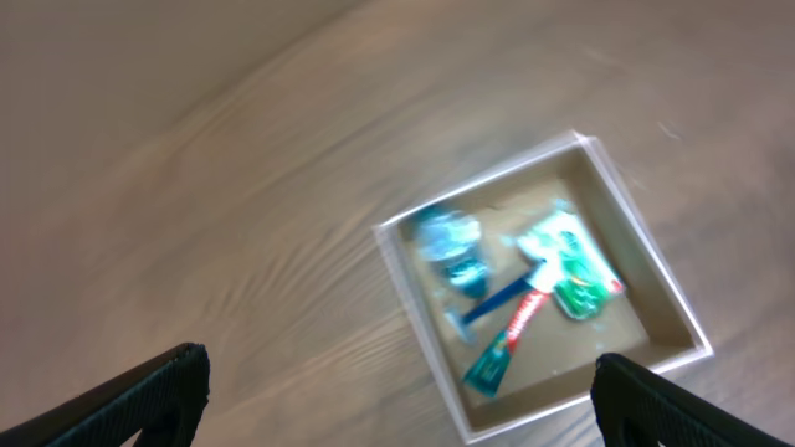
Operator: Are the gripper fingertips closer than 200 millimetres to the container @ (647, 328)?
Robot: No.
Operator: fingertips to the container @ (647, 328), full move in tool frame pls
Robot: Right by 227 millimetres; down by 174 millimetres; forward by 216 millimetres.
